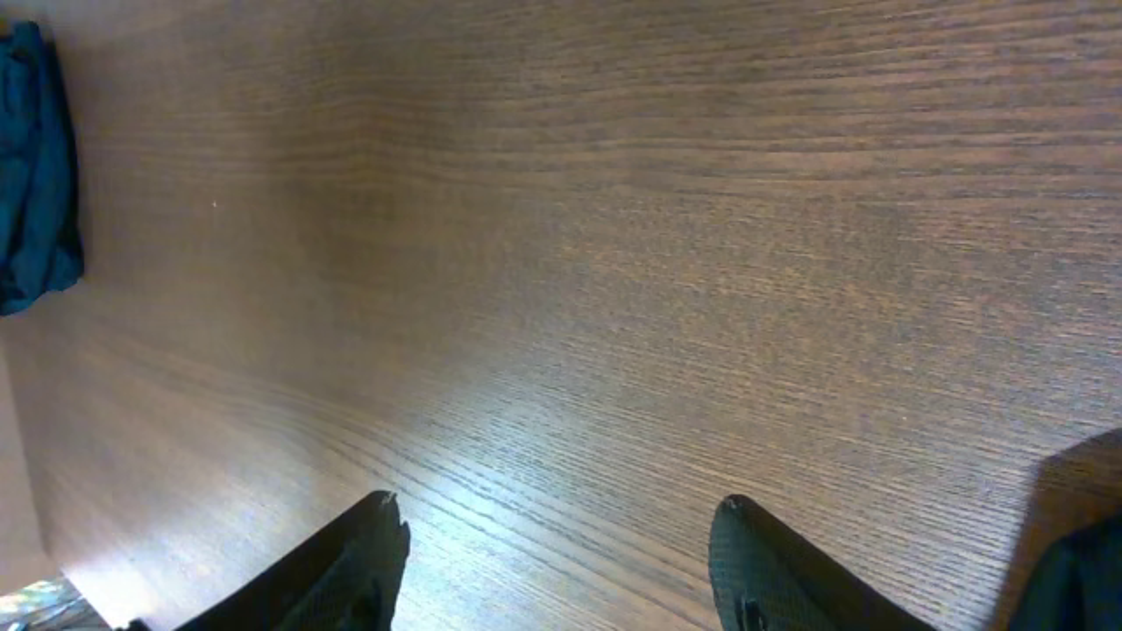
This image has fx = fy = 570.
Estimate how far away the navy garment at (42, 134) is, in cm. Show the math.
Real span ≈ 22.5 cm
Edge pixels: (42, 39), (42, 293)
Apparent span = 293 − 39 = 254 px
Distance from the camera = focal length × real span ÷ apparent span = 570 × 22.5 ÷ 254 = 50.5 cm
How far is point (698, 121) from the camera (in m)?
0.192
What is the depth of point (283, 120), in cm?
32.8
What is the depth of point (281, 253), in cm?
35.0
